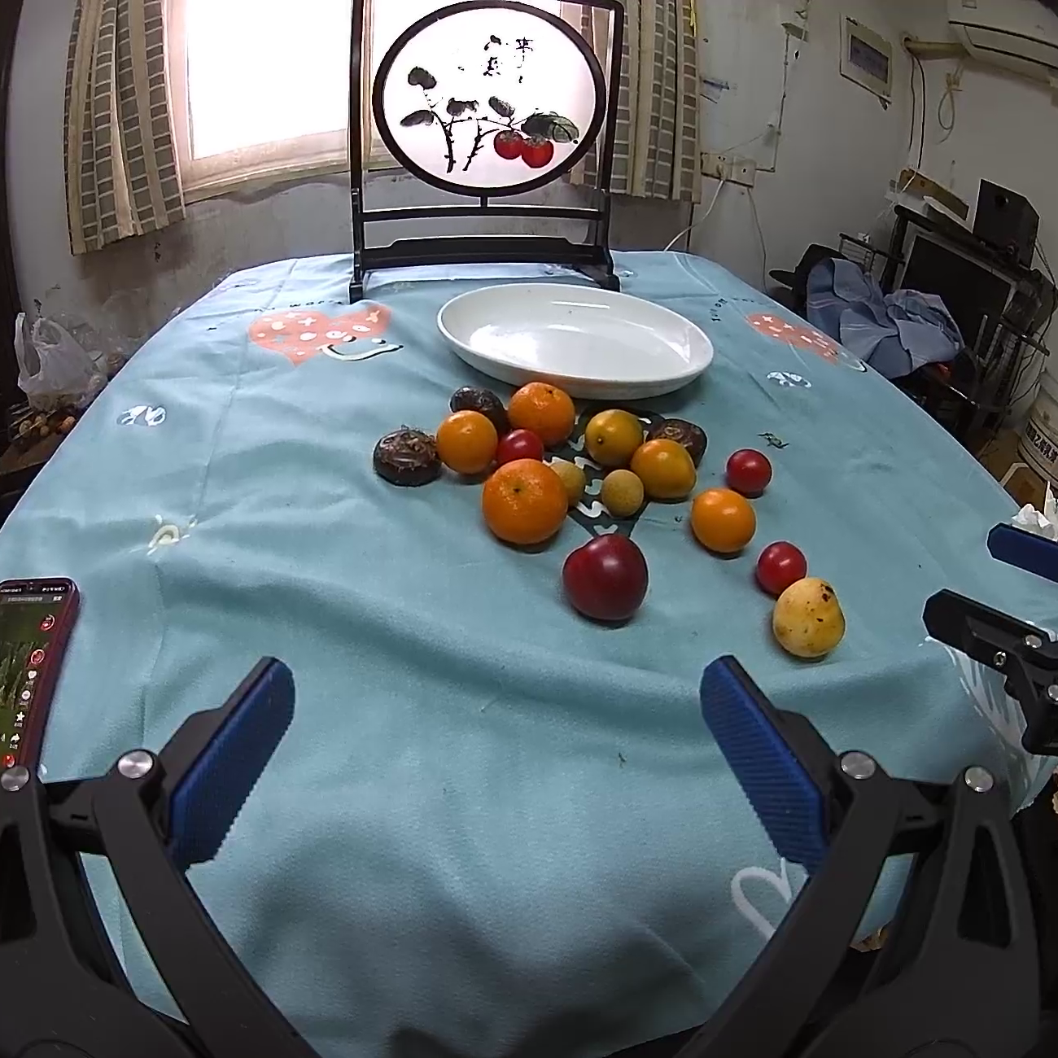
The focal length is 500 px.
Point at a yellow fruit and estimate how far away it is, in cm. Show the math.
Pixel: (616, 435)
Endpoints: (589, 421), (633, 452)
Apparent size = √((633 - 589)² + (452 - 421)²) = 54 px
Actual size ≈ 3.4 cm
Depth = focal length × actual size / apparent size = 500 × 3.4 / 54 = 31.5 cm
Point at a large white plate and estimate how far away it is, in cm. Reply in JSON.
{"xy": [598, 343], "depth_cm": 46.7}
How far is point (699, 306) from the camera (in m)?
0.588
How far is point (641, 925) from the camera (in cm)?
11.7
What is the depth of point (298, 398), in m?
0.372
